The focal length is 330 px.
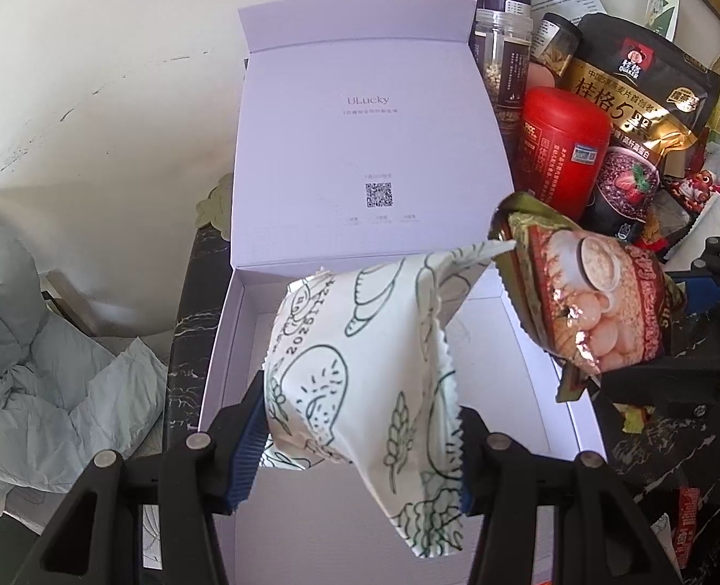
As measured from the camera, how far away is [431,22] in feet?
0.773

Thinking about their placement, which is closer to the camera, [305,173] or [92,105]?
[305,173]

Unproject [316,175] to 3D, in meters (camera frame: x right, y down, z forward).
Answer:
(-0.033, -0.088, 0.237)

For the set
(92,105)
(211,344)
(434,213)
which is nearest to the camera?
(434,213)

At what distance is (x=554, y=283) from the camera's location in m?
0.089

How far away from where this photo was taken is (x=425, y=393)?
70 mm

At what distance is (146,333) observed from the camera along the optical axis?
66.6 cm

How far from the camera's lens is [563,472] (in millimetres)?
63

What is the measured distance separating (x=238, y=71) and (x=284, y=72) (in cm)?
14.5

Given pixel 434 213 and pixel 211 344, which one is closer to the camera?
pixel 434 213

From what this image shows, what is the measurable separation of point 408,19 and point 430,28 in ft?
0.083

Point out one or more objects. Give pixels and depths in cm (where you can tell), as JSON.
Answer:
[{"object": "red cylindrical canister", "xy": [561, 150], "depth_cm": 25.4}, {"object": "pale grey-green padded jacket", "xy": [9, 352]}]

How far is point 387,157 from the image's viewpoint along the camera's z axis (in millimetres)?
238

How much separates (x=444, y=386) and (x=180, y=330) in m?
0.268

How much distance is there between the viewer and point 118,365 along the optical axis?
1.531ft

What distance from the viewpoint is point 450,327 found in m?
0.258

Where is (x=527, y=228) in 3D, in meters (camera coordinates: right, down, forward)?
(0.054, -0.020, 0.096)

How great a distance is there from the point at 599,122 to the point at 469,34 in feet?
0.512
